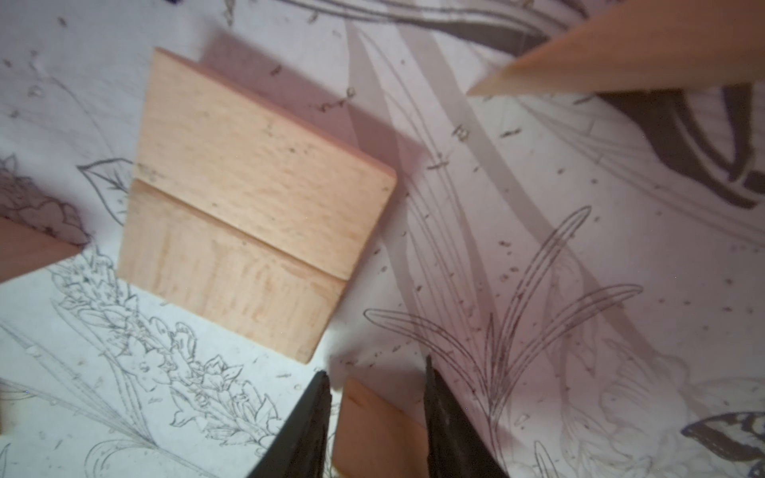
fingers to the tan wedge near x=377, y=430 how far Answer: approx 1.2cm
